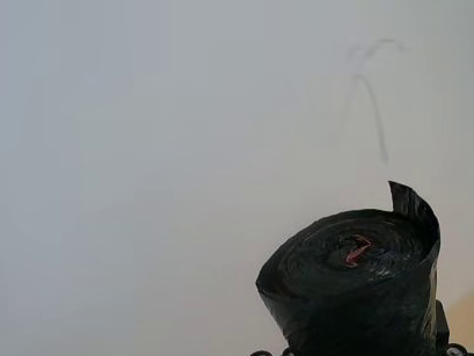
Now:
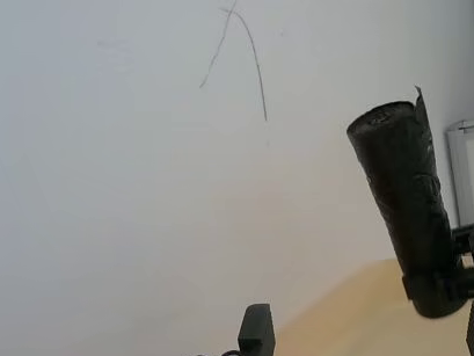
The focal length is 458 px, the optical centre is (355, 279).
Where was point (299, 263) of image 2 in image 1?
hidden
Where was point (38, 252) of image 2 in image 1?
[217, 286]
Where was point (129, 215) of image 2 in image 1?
hidden
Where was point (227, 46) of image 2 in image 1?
[353, 106]
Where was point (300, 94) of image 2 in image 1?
[413, 138]
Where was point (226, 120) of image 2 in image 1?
[352, 168]
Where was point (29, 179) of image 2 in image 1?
[212, 230]
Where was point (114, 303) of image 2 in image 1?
[268, 326]
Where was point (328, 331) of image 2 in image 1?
hidden
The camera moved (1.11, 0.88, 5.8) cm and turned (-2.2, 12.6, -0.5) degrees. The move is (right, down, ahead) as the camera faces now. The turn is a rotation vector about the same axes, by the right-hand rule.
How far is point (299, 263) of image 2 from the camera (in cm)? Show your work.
In image 1: hidden, so can't triangulate
Depth by eye ≈ 57.3 cm
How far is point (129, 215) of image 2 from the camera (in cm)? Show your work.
In image 1: hidden, so can't triangulate
Depth by eye ≈ 37.8 cm
